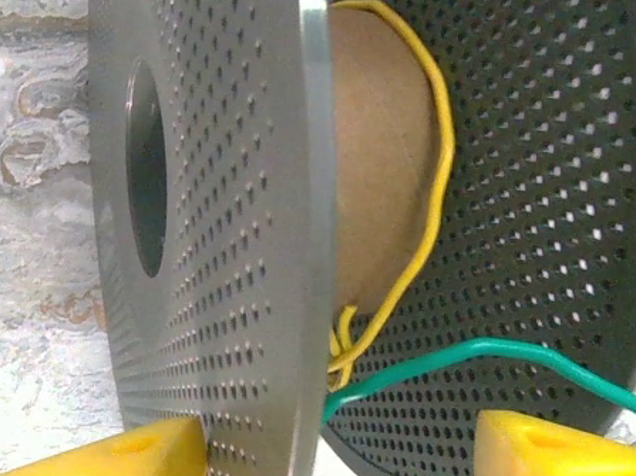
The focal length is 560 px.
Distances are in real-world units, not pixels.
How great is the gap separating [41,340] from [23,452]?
4.6cm

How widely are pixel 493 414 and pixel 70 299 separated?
0.19 m

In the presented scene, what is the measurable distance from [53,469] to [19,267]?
0.17m

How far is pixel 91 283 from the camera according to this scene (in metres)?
0.23

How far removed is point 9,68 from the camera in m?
0.21

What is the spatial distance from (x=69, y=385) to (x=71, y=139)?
0.10 m

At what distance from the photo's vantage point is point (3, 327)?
0.722 ft

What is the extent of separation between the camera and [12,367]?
22.3 centimetres

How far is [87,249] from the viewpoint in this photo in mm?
232

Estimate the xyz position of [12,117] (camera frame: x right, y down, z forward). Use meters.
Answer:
(-0.118, -0.047, 0.215)

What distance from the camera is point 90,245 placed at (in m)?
0.23

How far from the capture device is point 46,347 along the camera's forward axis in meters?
0.23

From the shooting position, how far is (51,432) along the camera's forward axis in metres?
0.23

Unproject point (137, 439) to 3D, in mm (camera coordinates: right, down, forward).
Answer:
(-26, 30, 82)
